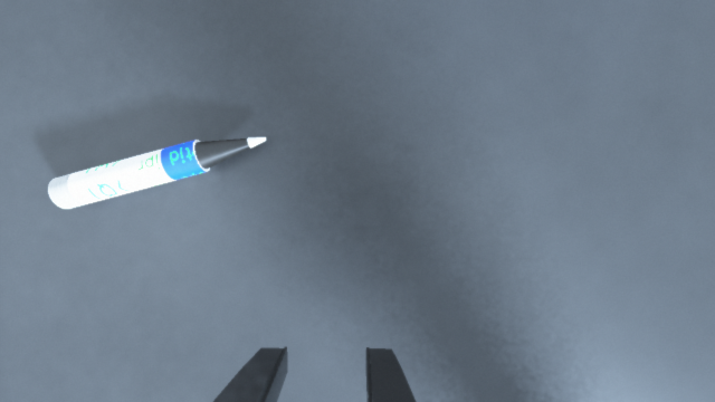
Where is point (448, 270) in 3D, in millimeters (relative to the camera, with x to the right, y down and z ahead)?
(52, 40, 203)

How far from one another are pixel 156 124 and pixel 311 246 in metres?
0.11

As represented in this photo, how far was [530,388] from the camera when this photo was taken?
0.21 meters

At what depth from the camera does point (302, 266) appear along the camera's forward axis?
20.3cm

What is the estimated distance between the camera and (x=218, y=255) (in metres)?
0.20

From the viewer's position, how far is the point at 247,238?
20.2 cm

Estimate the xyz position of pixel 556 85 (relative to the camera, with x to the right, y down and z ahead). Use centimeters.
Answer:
(11.1, -6.4, 19.5)

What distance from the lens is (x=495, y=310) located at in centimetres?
20.4

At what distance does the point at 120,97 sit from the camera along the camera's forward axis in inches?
7.80

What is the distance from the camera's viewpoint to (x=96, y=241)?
203mm

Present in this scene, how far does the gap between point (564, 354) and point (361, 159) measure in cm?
16.4

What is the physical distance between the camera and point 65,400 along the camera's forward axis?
8.26 inches

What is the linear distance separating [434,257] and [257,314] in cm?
10.8

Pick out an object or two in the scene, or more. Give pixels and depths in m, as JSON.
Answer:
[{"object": "marker", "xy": [144, 171], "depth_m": 0.183}]

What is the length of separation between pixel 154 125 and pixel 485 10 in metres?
0.20
